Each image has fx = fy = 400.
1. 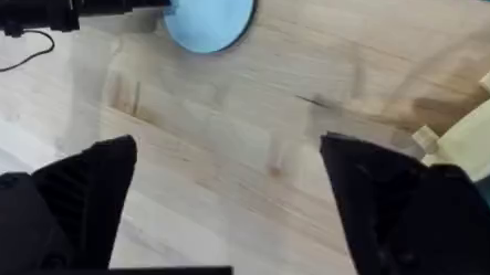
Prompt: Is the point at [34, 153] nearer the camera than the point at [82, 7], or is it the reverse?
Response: The point at [34, 153] and the point at [82, 7] differ in depth, and the closer of them is the point at [82, 7].

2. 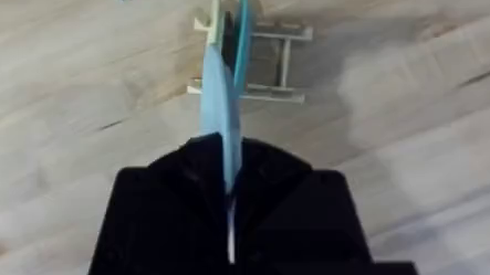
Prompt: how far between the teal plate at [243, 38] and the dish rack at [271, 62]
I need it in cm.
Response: A string stretched from the teal plate at [243, 38] to the dish rack at [271, 62] would measure 11.9 cm.

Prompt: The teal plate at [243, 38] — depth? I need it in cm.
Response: The teal plate at [243, 38] lies at roughly 32.4 cm from the camera.

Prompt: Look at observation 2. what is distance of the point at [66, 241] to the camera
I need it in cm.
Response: The point at [66, 241] sits 46.8 cm from the camera.

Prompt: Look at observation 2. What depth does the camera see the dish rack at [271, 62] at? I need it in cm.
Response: From where the picture was taken, the dish rack at [271, 62] is about 43.9 cm away.

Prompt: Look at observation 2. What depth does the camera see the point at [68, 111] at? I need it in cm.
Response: The distance between the lens and the point at [68, 111] is 45.3 cm.

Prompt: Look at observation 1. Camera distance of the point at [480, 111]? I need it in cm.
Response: Looking through the camera, the point at [480, 111] is about 33.1 cm away.

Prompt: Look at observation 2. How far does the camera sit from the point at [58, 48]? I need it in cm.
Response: From the lens, the point at [58, 48] is about 44.7 cm away.

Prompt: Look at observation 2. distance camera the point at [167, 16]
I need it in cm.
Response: The photo places the point at [167, 16] at a depth of 44.0 cm.

